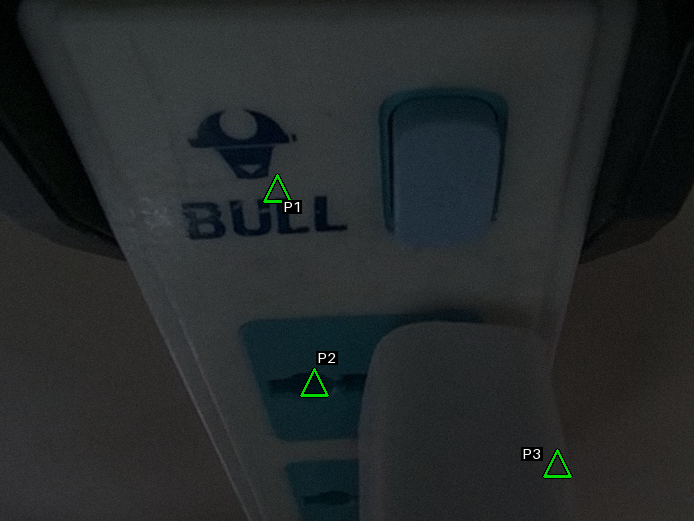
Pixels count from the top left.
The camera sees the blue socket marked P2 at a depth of 4 inches.
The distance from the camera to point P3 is 3 inches.
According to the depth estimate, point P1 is 3 inches from the camera.
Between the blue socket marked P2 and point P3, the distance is 2 inches.
